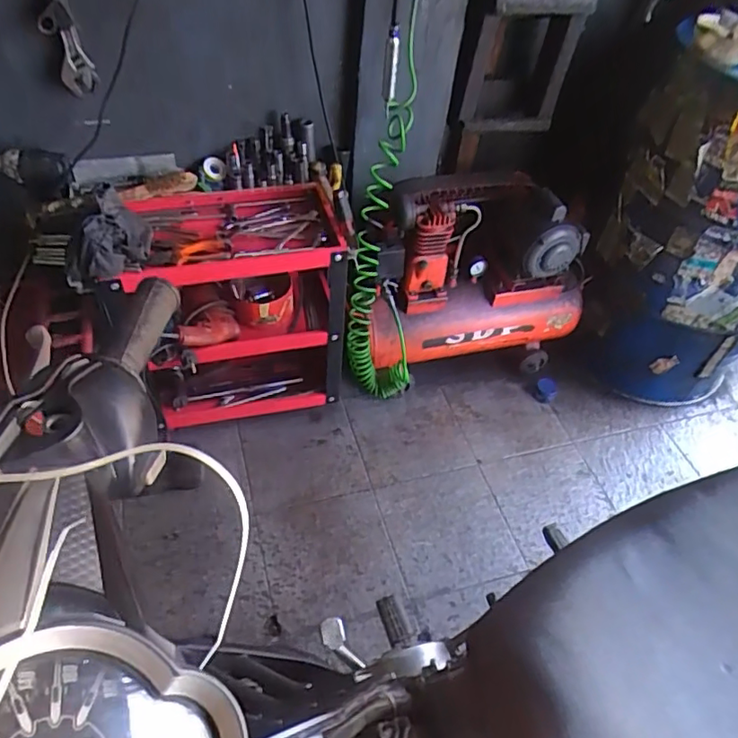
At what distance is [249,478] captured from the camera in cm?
140.3

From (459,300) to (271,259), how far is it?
0.54 metres

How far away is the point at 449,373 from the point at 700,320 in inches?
25.85

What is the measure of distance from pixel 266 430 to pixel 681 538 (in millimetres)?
1083

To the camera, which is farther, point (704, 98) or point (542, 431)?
point (542, 431)

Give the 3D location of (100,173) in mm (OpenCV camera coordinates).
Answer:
(-591, -430, 1264)

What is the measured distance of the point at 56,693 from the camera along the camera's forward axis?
235mm

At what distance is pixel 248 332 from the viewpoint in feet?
4.38

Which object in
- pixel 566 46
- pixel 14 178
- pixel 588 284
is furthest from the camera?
pixel 588 284

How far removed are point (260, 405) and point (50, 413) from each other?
1197 mm

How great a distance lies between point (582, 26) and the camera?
1.23 metres

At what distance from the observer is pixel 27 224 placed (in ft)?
4.04

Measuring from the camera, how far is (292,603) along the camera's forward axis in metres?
1.24

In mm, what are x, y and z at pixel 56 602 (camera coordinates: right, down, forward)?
(-137, 102, 252)

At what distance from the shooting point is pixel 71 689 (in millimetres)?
240

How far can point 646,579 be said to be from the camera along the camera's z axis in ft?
1.87

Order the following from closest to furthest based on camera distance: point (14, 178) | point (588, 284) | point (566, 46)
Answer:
point (14, 178) < point (566, 46) < point (588, 284)

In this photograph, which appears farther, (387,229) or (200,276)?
(387,229)

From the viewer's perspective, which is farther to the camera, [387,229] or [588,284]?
[588,284]

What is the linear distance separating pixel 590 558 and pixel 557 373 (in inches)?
44.67

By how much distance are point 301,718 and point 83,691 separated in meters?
0.39

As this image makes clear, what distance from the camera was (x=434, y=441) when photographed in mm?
1546

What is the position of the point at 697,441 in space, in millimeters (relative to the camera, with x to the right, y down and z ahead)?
(928, 204, 1624)
